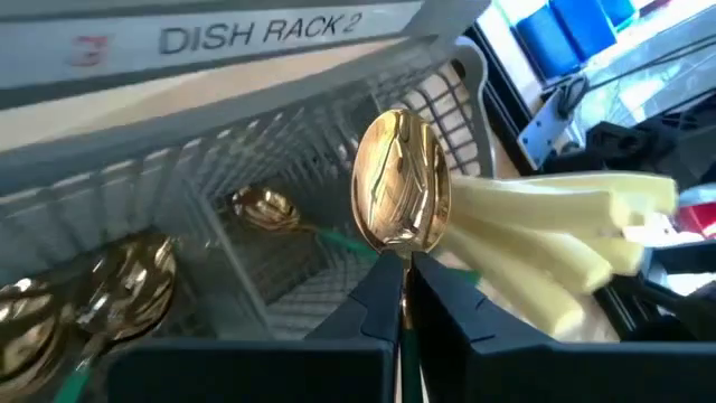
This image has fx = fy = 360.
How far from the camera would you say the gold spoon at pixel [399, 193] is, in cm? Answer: 11.4cm
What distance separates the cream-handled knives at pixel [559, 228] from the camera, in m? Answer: 0.139m
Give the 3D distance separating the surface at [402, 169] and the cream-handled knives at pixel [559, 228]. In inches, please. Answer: 2.8in
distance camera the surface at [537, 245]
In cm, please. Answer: 14.2cm
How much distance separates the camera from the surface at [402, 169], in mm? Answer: 115mm
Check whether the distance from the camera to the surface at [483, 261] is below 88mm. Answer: No
